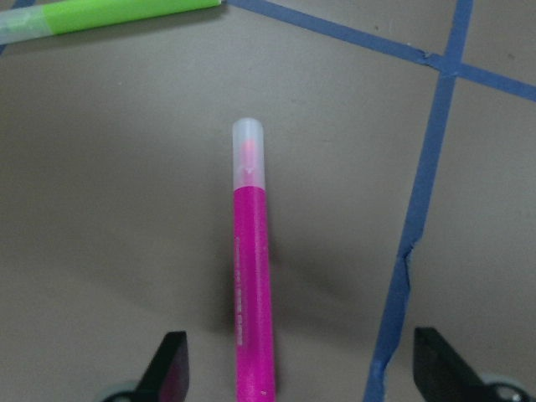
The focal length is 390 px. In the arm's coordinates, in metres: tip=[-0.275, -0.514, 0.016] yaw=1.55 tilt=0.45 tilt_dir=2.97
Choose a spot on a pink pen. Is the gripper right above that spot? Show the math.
Pink pen: pixel (252, 285)
Going straight down, the gripper lands at: (293, 340)
Offset right in the picture ≈ -0.018 m
Offset up in the picture ≈ 0.023 m
Picture right, in the arm's axes = (cos(yaw), sin(yaw)) = (cos(1.55), sin(1.55)) = (0.021, 1.000)
Picture up, in the arm's axes = (-sin(yaw), cos(yaw)) = (-1.000, 0.021)
Move = offset right × picture right + offset up × picture up = -0.018 × (0.021, 1.000) + 0.023 × (-1.000, 0.021) = (-0.023, -0.018) m
Target = tip + move = (-0.275, -0.514) + (-0.023, -0.018) = (-0.298, -0.532) m
Distance to move = √((-0.023)² + (-0.018)²) = 0.029 m
Lined up (within 0.02 m)? 0.029 ≥ 0.02, so no
